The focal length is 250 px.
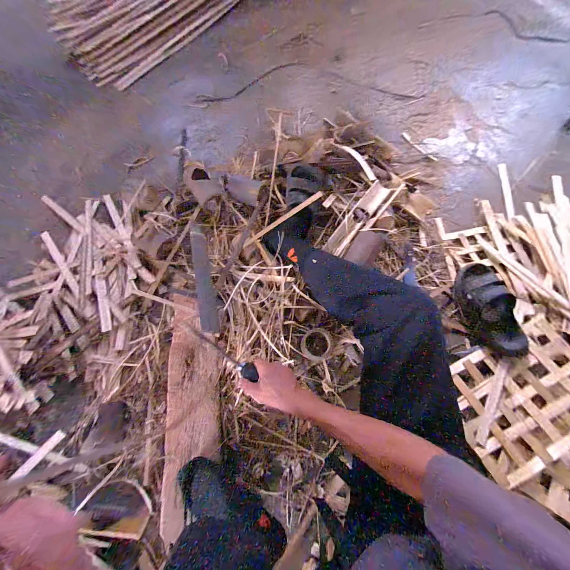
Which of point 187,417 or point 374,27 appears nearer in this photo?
point 187,417

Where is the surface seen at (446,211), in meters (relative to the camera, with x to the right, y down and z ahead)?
(0.527, -0.241, 0.813)

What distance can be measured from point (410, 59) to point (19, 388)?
1.793m

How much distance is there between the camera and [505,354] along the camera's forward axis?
62.4cm

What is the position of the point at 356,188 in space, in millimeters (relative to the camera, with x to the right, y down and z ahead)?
(225, -302, 781)

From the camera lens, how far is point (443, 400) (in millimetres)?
618

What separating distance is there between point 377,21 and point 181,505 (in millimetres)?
1924

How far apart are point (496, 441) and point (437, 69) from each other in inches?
54.23

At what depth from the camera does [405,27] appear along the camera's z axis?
3.889 ft

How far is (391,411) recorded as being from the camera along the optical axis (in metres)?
0.622

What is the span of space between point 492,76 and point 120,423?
1791 mm

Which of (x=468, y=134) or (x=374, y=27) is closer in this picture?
(x=468, y=134)

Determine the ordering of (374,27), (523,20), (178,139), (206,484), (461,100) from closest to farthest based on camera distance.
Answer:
(206,484)
(178,139)
(461,100)
(374,27)
(523,20)

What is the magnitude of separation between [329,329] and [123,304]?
0.553 metres

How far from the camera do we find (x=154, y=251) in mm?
726

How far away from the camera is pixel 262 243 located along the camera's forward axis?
70.7 cm

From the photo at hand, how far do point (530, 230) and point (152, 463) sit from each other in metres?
1.216

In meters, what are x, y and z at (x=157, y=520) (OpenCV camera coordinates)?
(-0.264, 0.487, 0.515)

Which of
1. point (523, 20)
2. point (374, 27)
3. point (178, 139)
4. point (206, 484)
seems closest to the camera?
point (206, 484)

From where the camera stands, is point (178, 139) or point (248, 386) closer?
point (248, 386)

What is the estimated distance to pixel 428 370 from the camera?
0.653 metres

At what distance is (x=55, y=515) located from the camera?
52.3 centimetres

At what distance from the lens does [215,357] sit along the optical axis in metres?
0.614
